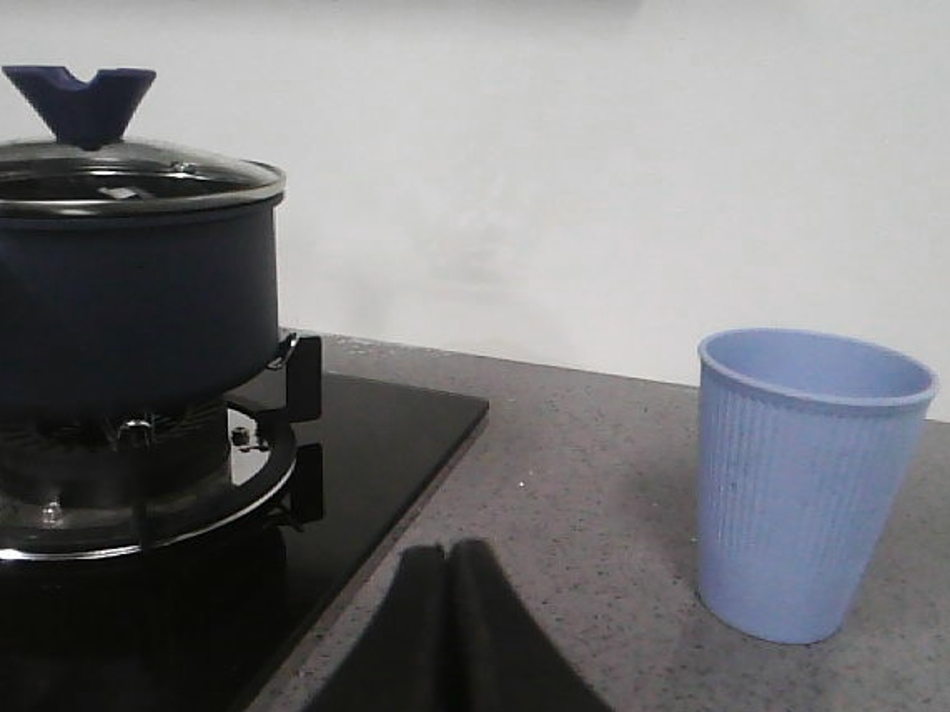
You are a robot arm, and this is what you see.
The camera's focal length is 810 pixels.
(1) If a marble started at the light-blue ribbed cup at (x=812, y=416) and rolled straight toward the right edge of the photo, would it cross the photo's centre line?
Solution: no
(2) If the pot at (x=95, y=267) must end up exactly halfway across the photo, which way does it travel, right or left?
Solution: right
